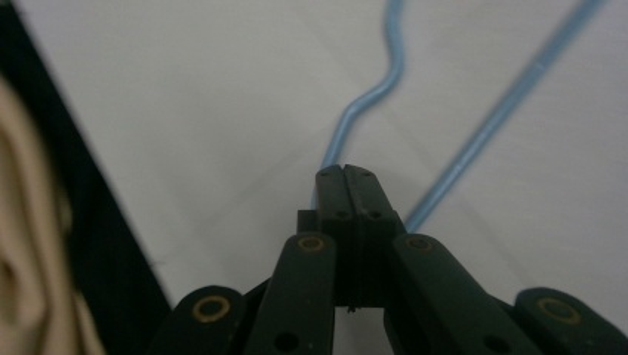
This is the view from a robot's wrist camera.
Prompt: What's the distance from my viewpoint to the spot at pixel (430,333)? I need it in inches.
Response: 2.1 inches.

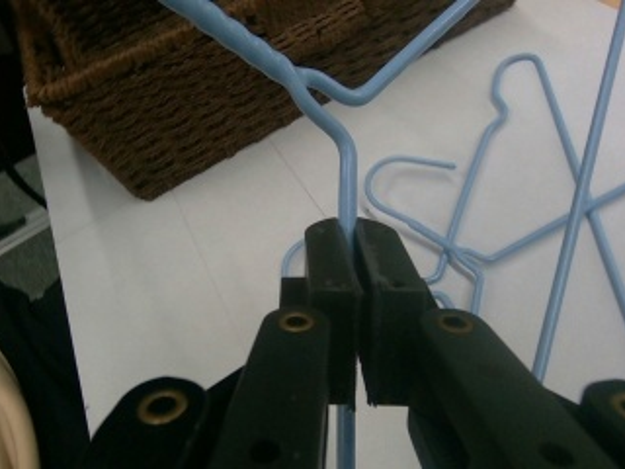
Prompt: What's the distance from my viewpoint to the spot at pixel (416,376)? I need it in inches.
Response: 2.9 inches.

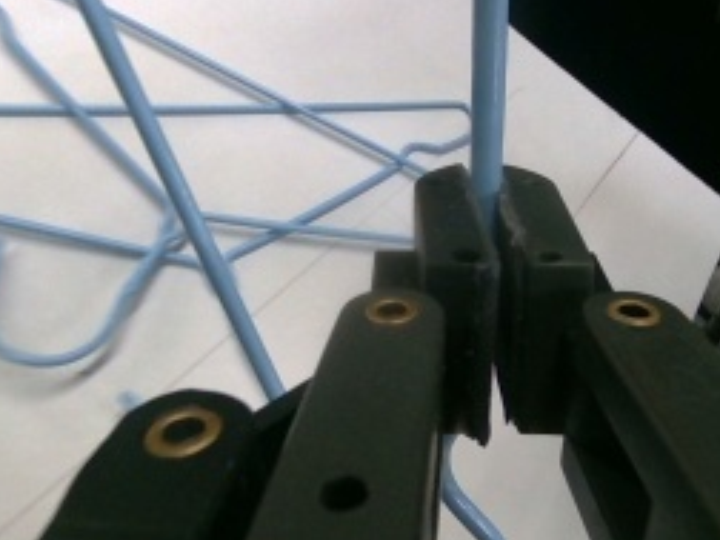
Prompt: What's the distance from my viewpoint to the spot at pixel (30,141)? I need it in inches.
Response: 12.3 inches.

